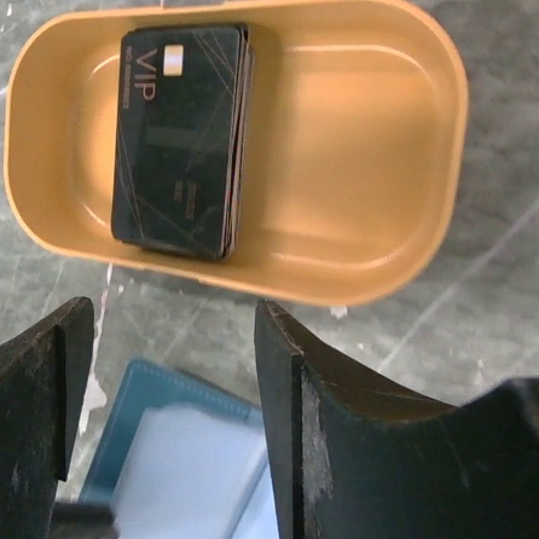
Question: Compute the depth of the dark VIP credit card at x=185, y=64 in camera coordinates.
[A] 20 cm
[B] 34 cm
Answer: [A]

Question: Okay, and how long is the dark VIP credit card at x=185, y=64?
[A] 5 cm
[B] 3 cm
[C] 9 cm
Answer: [C]

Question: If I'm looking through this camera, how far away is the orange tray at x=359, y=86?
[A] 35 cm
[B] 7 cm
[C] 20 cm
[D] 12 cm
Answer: [C]

